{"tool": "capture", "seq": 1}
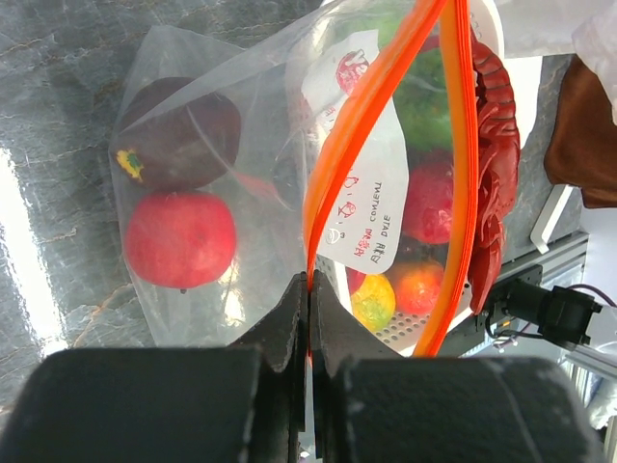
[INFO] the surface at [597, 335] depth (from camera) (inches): 20.6
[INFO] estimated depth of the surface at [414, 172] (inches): 13.0
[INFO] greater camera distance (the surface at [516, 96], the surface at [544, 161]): surface at [544, 161]
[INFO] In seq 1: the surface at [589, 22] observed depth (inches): 12.5
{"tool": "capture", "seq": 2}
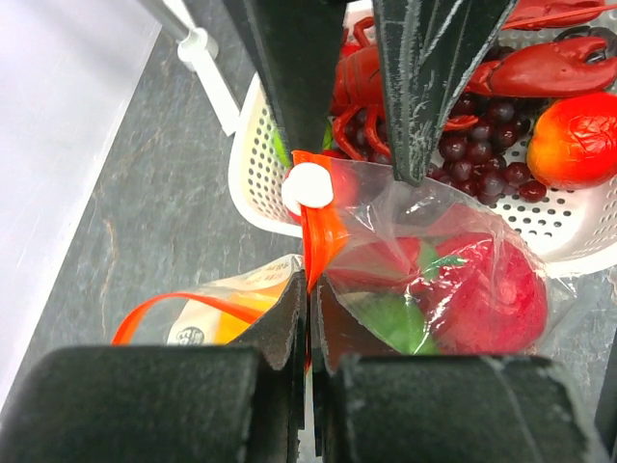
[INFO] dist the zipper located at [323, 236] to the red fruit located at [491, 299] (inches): 4.4
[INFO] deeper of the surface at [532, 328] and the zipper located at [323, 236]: surface at [532, 328]
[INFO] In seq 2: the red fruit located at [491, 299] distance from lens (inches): 7.4
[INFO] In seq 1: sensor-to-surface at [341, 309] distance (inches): 4.2
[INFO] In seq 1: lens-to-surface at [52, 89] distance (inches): 10.1
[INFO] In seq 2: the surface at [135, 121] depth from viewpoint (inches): 24.3
